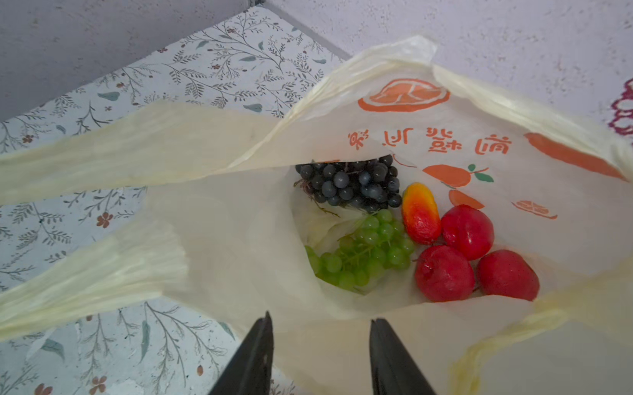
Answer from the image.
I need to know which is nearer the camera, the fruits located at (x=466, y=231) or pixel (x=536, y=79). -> the fruits located at (x=466, y=231)
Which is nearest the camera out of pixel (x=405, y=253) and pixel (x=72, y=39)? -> pixel (x=405, y=253)
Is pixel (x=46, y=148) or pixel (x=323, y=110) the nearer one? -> pixel (x=323, y=110)
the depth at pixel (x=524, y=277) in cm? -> 29.2 cm
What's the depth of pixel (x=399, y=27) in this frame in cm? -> 43.7 cm
